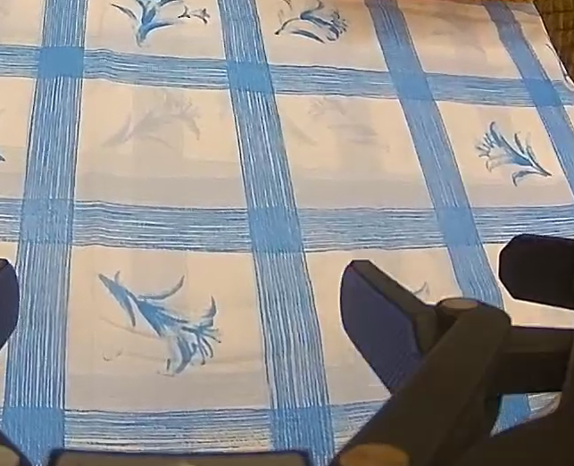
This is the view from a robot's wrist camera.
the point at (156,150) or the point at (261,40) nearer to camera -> The point at (156,150), by the look of it.
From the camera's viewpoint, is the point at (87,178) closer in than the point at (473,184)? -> yes
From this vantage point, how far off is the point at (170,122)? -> Around 388 mm.
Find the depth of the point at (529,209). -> That's 429 mm.
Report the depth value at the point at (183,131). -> Somewhere near 387 mm.
